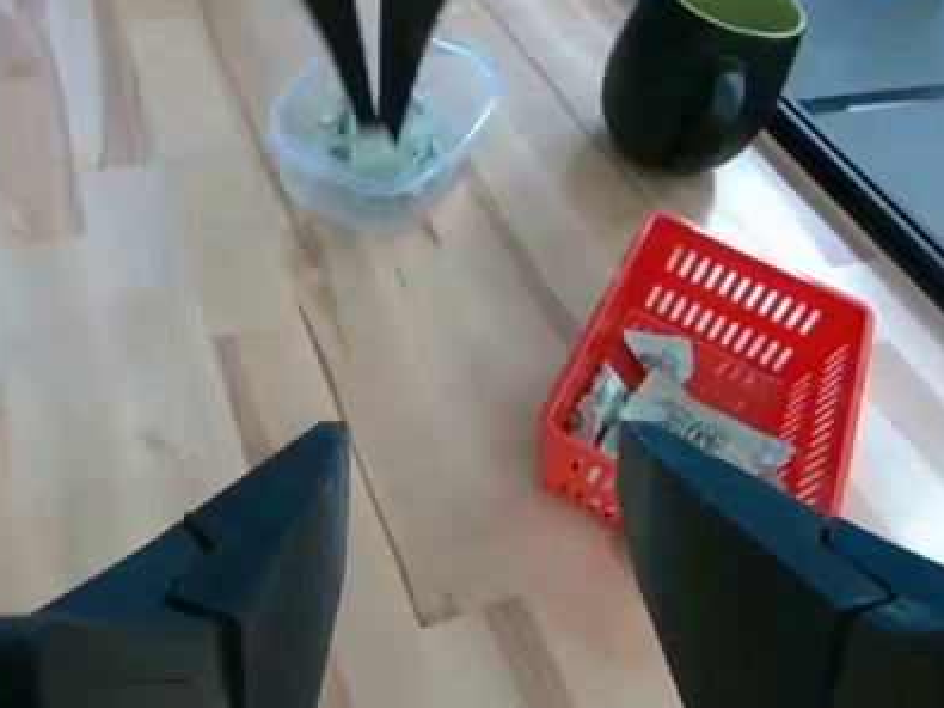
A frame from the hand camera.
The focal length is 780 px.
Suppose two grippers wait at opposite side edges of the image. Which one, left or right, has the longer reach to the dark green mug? left
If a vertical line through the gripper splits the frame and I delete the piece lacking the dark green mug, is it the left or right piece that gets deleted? left
